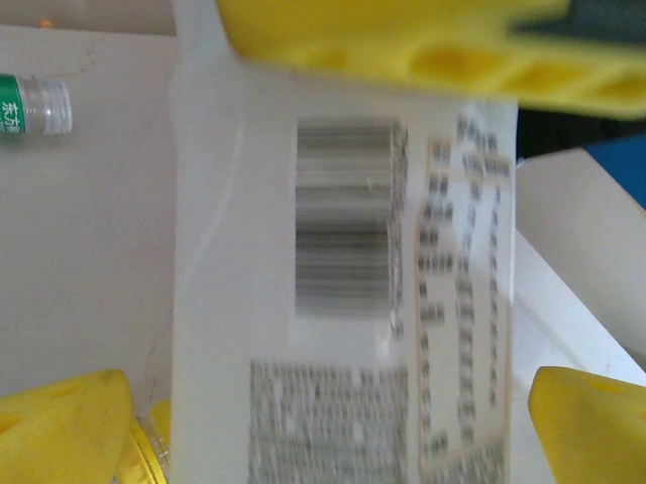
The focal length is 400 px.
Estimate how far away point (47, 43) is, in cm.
36.9
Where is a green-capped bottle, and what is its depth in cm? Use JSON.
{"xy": [30, 106], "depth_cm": 27.5}
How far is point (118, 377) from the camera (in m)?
0.090
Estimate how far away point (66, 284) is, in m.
0.259
